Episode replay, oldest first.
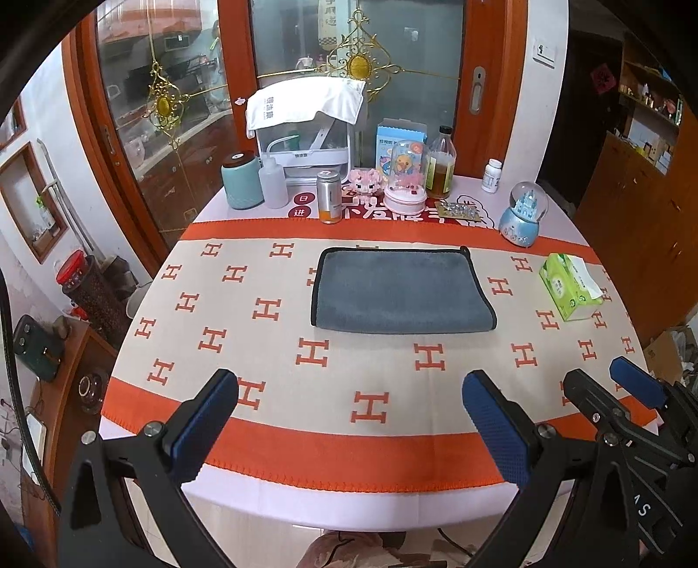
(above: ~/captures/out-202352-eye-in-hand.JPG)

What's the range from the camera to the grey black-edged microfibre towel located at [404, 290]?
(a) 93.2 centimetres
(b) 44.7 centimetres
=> b
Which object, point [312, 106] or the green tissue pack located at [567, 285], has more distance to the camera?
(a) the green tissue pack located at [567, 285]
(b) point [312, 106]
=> b
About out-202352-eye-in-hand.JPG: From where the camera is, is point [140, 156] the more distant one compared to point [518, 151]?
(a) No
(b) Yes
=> b
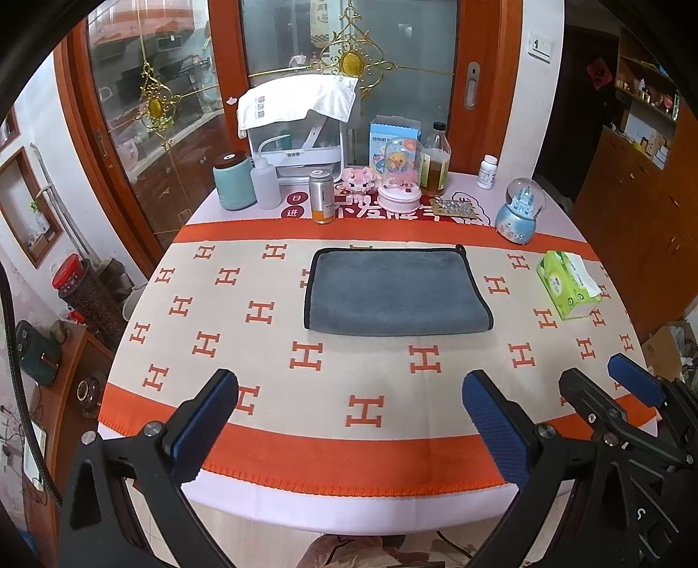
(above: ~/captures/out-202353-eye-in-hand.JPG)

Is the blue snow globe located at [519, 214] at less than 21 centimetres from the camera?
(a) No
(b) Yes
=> a
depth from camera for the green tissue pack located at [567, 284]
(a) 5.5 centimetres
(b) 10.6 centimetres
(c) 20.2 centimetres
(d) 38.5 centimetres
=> d
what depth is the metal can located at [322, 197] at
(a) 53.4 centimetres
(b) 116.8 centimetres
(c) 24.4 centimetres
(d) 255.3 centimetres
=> a
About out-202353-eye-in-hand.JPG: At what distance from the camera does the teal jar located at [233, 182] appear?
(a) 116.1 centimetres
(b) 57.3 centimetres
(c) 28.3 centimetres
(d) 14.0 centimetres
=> b
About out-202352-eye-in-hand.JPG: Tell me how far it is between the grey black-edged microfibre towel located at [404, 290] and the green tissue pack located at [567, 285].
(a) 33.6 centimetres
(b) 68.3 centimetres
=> a
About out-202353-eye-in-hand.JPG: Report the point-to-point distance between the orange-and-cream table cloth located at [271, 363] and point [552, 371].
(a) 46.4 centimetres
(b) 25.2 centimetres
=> a
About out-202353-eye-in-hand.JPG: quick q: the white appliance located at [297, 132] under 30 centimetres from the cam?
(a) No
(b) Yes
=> a
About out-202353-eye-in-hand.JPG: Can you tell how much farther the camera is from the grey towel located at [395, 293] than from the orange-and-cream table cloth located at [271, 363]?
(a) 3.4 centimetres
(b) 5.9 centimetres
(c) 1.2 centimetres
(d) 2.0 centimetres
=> b
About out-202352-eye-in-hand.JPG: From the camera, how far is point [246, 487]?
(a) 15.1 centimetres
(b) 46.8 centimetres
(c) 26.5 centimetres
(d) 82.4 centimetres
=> c
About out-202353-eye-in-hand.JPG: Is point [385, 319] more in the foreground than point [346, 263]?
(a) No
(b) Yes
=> b
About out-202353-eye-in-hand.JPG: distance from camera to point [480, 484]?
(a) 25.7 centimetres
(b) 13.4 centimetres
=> a
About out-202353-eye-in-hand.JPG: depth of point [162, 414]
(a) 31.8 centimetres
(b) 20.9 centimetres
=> a
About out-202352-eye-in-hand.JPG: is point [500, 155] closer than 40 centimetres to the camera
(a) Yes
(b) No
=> b
